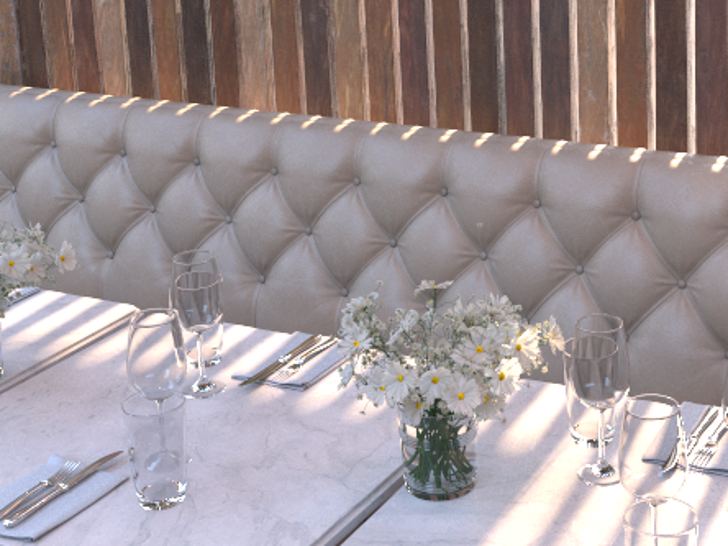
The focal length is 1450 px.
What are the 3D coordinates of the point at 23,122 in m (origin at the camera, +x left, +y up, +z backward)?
(0.91, 0.41, -4.01)

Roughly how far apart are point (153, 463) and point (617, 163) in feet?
4.50

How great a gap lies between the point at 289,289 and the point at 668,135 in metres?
0.99

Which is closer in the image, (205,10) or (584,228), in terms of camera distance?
(584,228)

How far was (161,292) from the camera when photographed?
3794 mm

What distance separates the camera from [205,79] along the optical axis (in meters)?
3.92

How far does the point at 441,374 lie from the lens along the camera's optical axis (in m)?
2.03

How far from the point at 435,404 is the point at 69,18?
2.31 m

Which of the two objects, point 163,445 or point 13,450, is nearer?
point 163,445

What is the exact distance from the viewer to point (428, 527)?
215 cm

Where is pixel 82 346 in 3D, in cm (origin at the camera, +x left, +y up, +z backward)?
(53, -13, -289)

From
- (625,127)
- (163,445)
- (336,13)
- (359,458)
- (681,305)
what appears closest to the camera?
(163,445)

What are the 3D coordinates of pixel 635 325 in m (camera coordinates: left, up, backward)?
(-0.59, -0.12, -3.15)

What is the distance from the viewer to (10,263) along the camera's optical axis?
259 centimetres

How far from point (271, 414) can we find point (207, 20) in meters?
1.64

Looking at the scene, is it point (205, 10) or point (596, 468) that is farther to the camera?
point (205, 10)

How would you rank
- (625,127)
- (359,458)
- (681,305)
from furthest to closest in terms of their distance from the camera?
(625,127) > (681,305) > (359,458)

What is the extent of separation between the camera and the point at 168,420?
2.20 m

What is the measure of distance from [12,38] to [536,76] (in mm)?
1644

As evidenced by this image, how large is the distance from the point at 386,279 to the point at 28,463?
120cm

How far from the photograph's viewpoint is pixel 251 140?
3643 millimetres

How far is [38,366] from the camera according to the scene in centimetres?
281

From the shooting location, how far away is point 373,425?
2.46m
